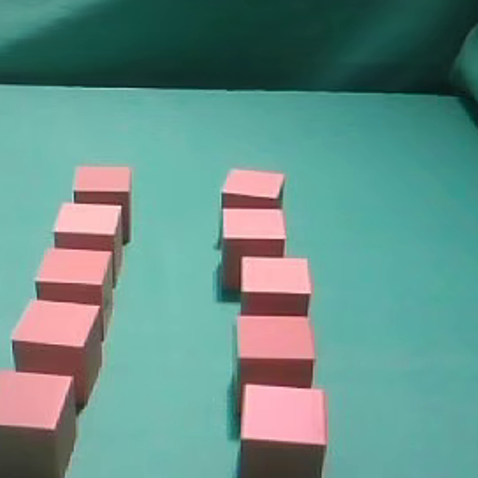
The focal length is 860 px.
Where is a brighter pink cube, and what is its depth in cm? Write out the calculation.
Pixel: (85, 227)
Opposite edges: (56, 240), (122, 244)
Size in pixels = sqrt((122 - 56)^2 + (244 - 240)^2) = 66 px
True size: about 3.2 cm
Depth = focal length * true size / size in pixels = 860 * 3.2 / 66 = 41.7 cm
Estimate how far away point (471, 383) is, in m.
0.36
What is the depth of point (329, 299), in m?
0.41
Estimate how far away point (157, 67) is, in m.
0.68
